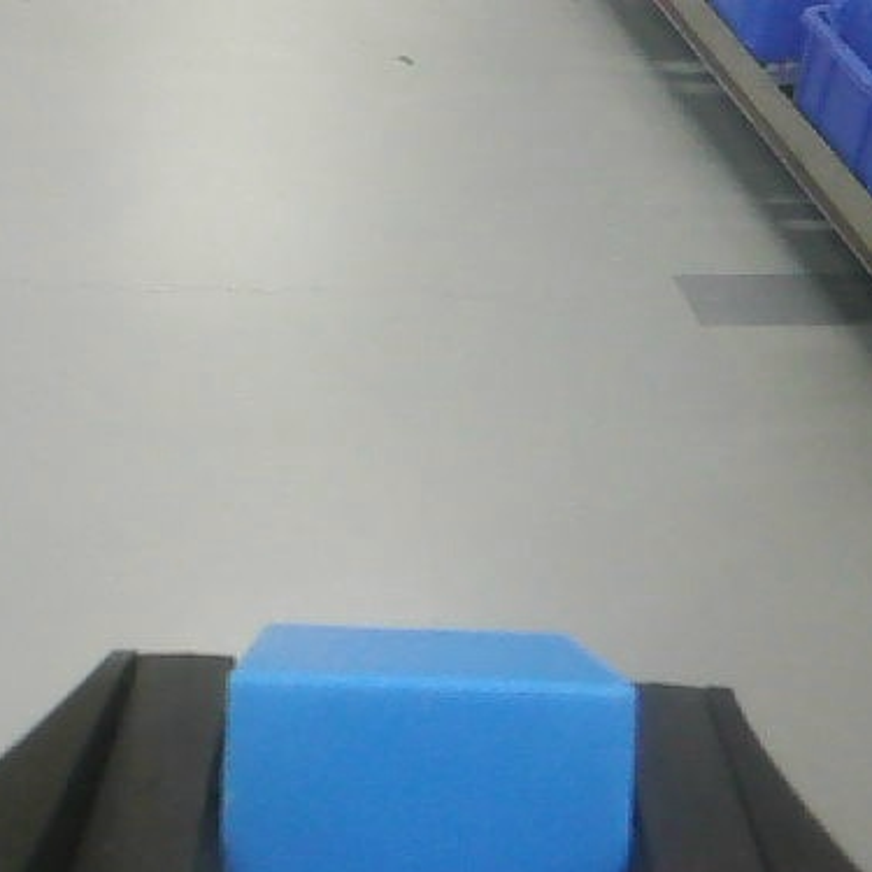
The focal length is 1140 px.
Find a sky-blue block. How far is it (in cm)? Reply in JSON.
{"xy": [429, 784], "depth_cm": 9.7}
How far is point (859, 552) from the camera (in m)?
1.078
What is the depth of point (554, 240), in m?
1.499
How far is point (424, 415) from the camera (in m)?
1.424
